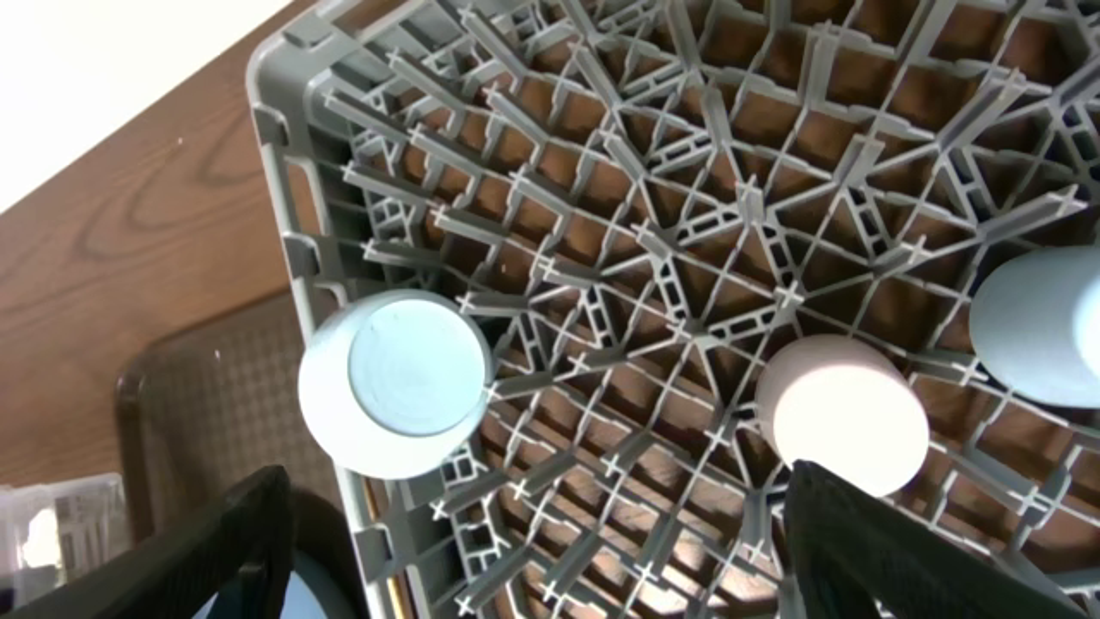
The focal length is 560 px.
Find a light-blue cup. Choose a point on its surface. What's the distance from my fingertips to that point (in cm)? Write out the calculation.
Where the fingertips would meet: pixel (543, 511), depth ≈ 9.5 cm
Light-blue cup: pixel (1037, 300), depth ≈ 22.8 cm
Ahead = object depth - fingertip depth = 22.8 - 9.5 = 13.3 cm
Right of the fingertips ≈ 20.3 cm
Down from the fingertips ≈ -3.8 cm
Total distance = sqrt(ahead^2 + right^2 + down^2) = sqrt(13.3^2 + 20.3^2 + (-3.8)^2) = 24.6 cm
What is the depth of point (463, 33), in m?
0.407
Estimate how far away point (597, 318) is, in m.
0.366
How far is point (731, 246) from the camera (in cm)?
34.1
